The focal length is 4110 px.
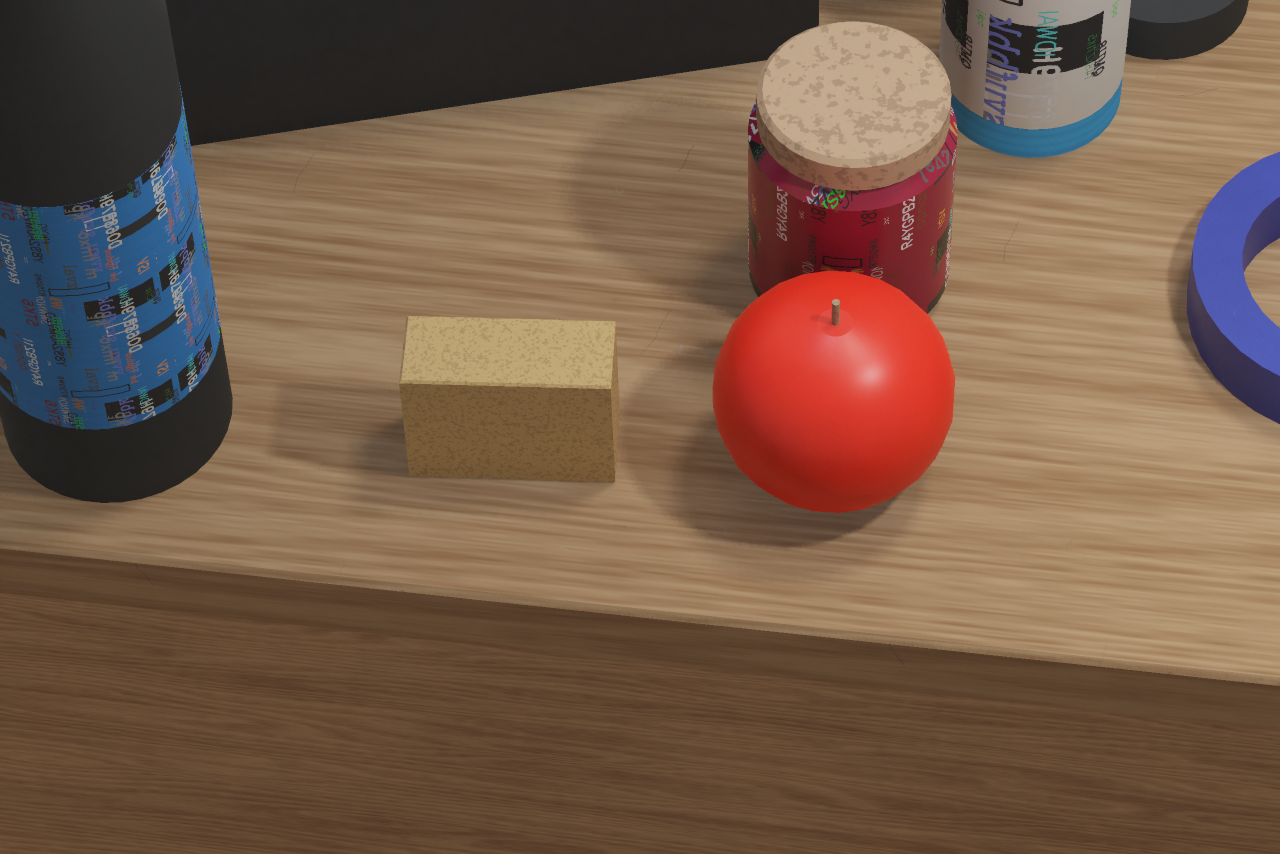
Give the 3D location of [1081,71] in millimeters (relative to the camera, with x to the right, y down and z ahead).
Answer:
(149, -120, 1387)

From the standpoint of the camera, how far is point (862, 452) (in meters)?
1.28

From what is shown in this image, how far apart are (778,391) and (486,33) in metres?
0.20

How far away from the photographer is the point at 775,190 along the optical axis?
1.32 m

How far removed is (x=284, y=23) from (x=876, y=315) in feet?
0.79

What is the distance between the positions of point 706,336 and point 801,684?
89.8 cm

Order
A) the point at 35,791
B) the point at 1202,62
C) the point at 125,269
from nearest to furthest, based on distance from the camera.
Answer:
1. the point at 125,269
2. the point at 1202,62
3. the point at 35,791

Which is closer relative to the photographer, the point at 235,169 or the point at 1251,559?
the point at 1251,559

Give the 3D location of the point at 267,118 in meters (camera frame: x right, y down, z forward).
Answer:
(-0.129, -0.107, 1.426)

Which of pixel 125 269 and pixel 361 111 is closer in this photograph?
pixel 125 269

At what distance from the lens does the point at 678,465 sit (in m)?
1.34

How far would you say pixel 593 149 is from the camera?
142.5 centimetres

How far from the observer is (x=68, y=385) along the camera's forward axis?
1.29m

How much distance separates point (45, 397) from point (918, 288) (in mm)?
287

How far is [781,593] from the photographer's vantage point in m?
1.31

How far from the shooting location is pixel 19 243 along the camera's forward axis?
1.24 meters

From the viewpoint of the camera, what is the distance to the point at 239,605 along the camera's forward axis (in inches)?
52.68
